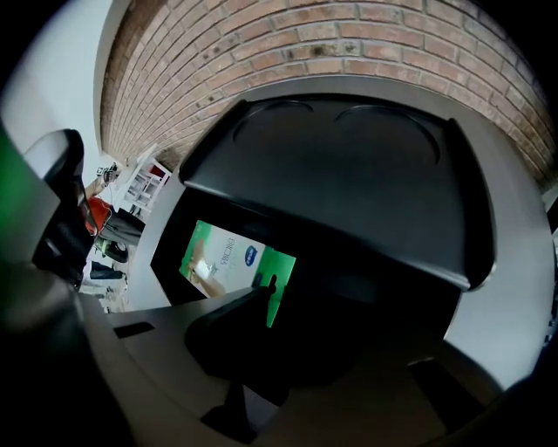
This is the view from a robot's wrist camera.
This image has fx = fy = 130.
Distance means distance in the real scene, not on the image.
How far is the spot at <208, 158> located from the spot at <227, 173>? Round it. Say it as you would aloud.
two inches
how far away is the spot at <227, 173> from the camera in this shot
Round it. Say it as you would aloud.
four inches
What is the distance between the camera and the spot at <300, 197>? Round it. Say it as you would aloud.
three inches
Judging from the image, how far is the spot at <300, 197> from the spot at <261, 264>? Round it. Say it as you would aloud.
three inches
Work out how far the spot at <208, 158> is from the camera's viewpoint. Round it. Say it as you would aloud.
five inches
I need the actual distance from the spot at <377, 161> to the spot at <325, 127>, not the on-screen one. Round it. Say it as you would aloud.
two inches
